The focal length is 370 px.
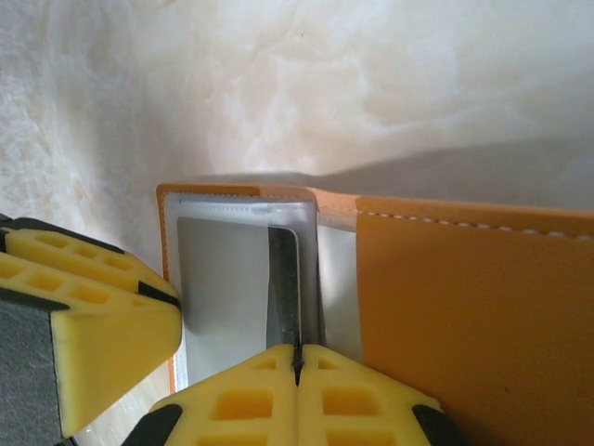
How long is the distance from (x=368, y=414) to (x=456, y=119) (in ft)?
0.193

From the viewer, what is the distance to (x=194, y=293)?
127 millimetres

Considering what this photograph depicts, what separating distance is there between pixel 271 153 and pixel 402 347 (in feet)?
0.199

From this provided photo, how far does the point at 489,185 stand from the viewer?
0.067m

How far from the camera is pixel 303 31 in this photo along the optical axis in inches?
3.47

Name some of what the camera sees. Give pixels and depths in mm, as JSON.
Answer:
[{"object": "dark grey card", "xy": [283, 279], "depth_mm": 95}]

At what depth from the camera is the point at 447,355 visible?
0.215ft

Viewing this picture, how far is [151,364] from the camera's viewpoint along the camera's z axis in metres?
0.116

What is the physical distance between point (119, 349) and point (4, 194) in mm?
375

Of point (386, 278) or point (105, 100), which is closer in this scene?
point (386, 278)

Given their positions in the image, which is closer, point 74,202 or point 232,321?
point 232,321

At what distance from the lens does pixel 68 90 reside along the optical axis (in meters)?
0.200

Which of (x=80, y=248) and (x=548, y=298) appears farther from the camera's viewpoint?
(x=80, y=248)

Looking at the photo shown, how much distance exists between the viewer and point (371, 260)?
0.249 feet

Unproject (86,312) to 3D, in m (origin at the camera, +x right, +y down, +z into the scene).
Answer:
(-0.056, 0.023, 0.096)

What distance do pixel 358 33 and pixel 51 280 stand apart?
0.352 feet

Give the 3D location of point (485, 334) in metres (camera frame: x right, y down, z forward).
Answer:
(0.032, 0.018, 0.061)

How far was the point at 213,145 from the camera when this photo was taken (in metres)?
0.120
